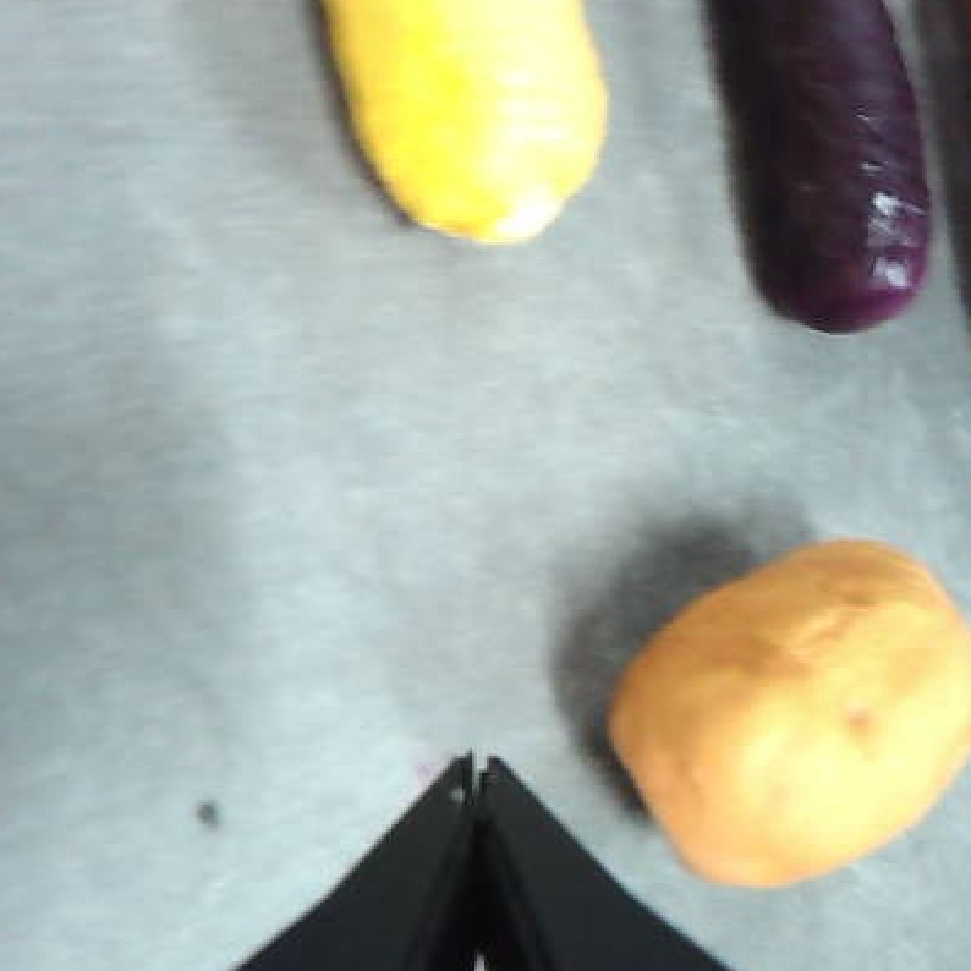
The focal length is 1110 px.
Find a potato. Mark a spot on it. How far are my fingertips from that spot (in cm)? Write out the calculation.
Where the fingertips would meet: at (475, 795), depth ~ 13.3 cm
Potato: at (798, 708), depth ~ 20.2 cm
Forward = object depth - fingertip depth = 20.2 - 13.3 = 6.9 cm
Right of the fingertips ~ 5.9 cm
Down from the fingertips ~ -0.2 cm
Distance = sqrt(forward**2 + right**2 + down**2) = sqrt(6.9**2 + 5.9**2 + (-0.2)**2) = 9.1 cm
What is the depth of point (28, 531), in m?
0.18
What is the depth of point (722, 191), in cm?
28.1
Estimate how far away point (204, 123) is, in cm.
20.5
